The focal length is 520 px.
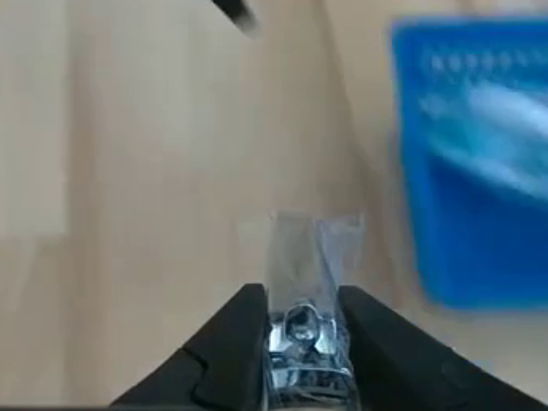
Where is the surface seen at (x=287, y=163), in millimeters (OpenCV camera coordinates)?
(6, -20, 243)

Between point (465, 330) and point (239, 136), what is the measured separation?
0.132m

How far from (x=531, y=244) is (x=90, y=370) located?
0.192 m

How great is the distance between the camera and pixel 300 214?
0.764ft

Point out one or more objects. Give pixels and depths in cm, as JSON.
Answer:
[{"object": "packet", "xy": [308, 344], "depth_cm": 9.0}]

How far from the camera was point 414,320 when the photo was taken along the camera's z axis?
0.700ft

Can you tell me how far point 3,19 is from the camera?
0.279 metres

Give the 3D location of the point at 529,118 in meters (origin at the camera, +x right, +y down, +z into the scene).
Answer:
(0.098, -0.033, 0.202)

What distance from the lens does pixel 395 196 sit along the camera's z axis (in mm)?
236

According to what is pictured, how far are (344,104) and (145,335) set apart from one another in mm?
143

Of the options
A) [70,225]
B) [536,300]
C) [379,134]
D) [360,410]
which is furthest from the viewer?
[379,134]

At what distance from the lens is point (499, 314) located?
214 mm

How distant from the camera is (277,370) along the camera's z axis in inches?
3.44

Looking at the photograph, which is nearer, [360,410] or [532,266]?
[360,410]

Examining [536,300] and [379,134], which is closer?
[536,300]

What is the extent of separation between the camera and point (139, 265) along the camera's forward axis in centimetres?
22.2

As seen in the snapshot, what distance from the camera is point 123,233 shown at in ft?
0.749

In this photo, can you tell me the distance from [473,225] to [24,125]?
217 millimetres
